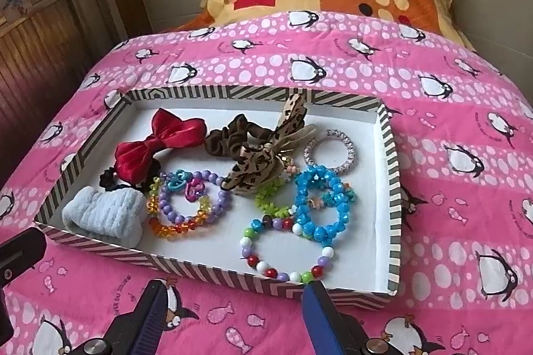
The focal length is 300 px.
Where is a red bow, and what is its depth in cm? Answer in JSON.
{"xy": [169, 130], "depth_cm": 32.1}
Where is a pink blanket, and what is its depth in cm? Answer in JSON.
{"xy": [472, 262], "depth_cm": 20.1}
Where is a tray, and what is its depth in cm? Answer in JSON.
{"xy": [361, 278], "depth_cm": 21.5}
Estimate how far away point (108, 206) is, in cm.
25.1
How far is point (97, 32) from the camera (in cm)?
64.1
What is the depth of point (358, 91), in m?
0.356
